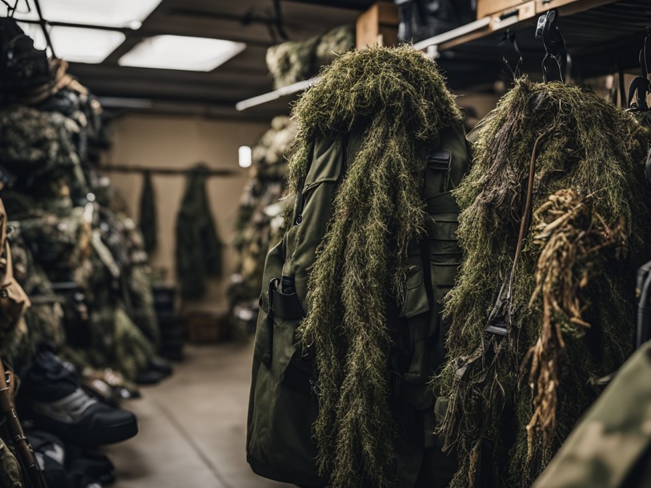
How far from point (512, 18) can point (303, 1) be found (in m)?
1.52

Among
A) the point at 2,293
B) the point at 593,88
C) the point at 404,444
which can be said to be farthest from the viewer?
the point at 593,88

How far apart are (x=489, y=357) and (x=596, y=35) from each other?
132cm

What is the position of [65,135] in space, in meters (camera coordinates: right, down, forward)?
(-1.55, -0.65, 4.18)

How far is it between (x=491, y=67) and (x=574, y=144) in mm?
2014

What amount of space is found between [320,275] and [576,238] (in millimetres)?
779

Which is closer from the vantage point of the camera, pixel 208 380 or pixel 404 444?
pixel 404 444

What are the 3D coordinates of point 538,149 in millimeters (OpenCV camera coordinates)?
(538, -238, 1722)

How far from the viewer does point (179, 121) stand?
831 cm

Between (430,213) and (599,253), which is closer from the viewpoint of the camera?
(599,253)

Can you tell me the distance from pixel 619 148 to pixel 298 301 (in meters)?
1.01

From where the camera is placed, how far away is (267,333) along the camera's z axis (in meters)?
2.17

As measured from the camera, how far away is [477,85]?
13.3 ft

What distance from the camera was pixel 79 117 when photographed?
4489mm

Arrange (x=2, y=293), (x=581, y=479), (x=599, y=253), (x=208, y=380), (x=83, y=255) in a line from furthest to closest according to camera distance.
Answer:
(x=208, y=380) > (x=83, y=255) > (x=2, y=293) > (x=599, y=253) > (x=581, y=479)

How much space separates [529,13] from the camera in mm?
2194

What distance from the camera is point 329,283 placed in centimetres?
202

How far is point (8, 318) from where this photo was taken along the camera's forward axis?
271 cm

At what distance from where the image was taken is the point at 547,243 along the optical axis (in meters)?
1.54

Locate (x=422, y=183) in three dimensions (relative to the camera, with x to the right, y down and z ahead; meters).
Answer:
(0.29, -0.18, 2.07)

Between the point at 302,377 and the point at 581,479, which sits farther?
the point at 302,377

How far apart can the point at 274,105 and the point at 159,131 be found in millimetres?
4260

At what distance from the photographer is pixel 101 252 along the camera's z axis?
5.19 meters
